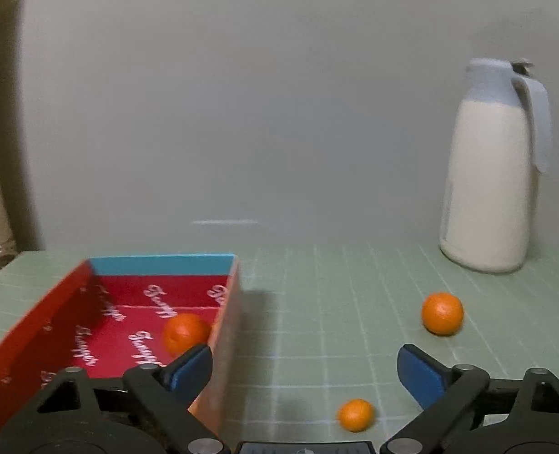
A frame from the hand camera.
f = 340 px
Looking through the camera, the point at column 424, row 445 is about 5.4 centimeters away.
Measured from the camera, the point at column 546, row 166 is 26.4 centimeters away.
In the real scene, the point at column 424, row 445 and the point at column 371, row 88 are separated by 46.0 centimeters, point to point.
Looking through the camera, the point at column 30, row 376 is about 19.2 centimeters away.
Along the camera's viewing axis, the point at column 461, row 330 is 26.6 centimeters out.
